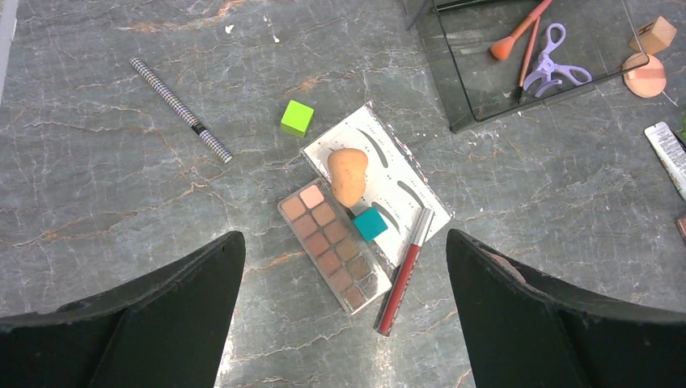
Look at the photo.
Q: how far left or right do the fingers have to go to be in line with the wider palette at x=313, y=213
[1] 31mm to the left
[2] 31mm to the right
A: 1
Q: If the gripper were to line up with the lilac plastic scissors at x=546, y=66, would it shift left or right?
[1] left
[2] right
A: 2
